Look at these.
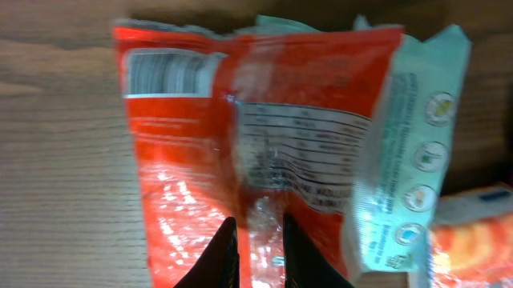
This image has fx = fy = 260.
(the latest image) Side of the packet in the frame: right.
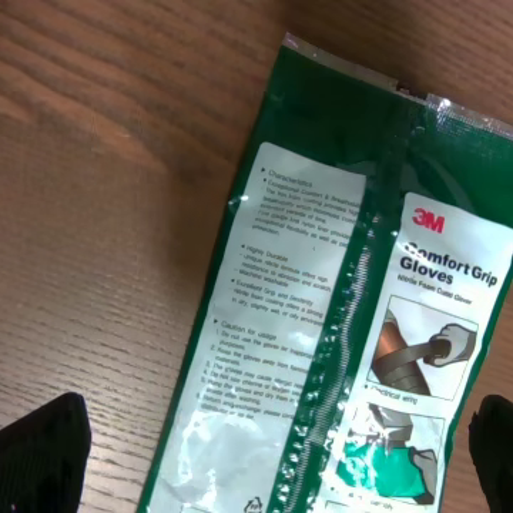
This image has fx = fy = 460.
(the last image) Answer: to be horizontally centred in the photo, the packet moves left.
